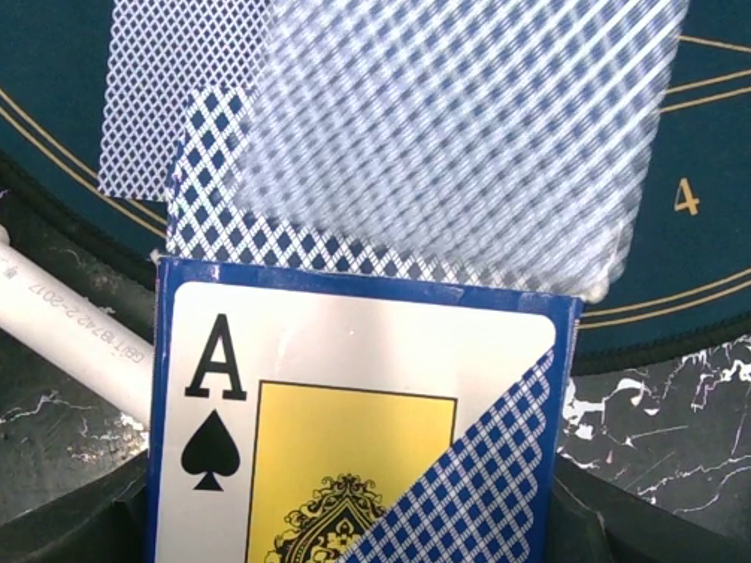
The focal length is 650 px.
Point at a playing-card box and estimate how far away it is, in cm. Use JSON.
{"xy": [357, 392], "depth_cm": 10.1}
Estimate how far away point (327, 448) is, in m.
0.10
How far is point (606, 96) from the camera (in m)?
0.10
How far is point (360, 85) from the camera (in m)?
0.10
